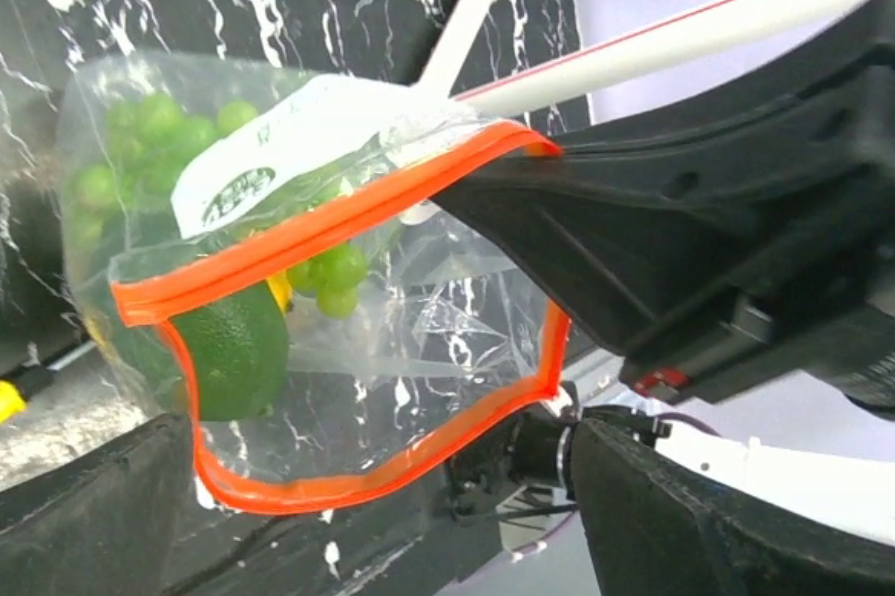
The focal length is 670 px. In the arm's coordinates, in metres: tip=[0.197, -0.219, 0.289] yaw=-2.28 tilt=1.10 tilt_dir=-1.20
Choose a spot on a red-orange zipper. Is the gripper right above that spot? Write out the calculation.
Red-orange zipper: at (321, 233)
Going straight down, the gripper lands at: (38, 398)
Gap right in the picture ≈ -0.001 m
Gap up in the picture ≈ 0.048 m
Picture right, in the arm's axes = (cos(yaw), sin(yaw)) = (cos(-2.28), sin(-2.28)) = (-0.651, -0.759)
Picture up, in the arm's axes = (-sin(yaw), cos(yaw)) = (0.759, -0.651)
Move = gap right × picture right + gap up × picture up = -0.001 × (-0.651, -0.759) + 0.048 × (0.759, -0.651) = (0.037, -0.030) m
New position = tip + move = (0.197, -0.219) + (0.037, -0.030) = (0.234, -0.249) m
Distance to move = √(0.037² + (-0.030)²) = 0.048 m
Lined up (within 0.02 m)? 0.048 ≥ 0.02, so no
